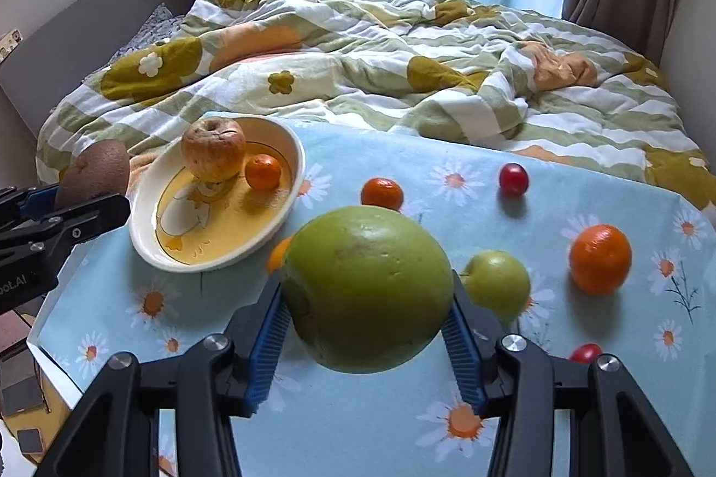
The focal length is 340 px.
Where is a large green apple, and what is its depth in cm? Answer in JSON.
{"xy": [365, 275], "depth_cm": 8.1}
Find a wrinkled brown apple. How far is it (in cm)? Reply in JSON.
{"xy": [213, 145], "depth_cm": 29.9}
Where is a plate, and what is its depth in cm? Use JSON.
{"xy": [186, 226], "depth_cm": 31.4}
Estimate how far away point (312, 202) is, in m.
0.324
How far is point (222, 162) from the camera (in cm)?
30.9
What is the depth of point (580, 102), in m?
0.672
